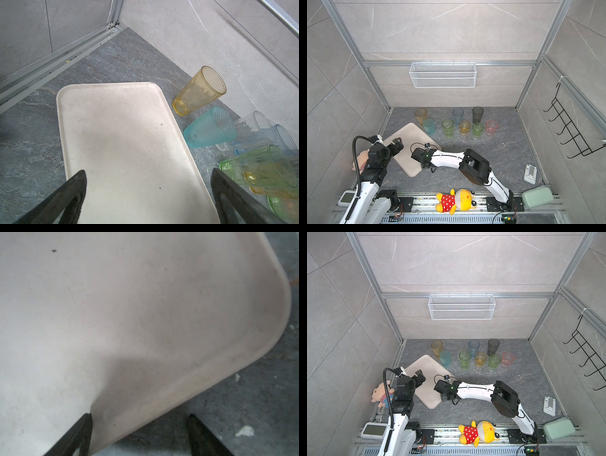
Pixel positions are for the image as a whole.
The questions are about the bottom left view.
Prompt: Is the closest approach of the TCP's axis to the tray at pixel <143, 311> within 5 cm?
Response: no

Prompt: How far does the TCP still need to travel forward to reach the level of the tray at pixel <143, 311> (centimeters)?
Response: About 3.0 cm along the axis.

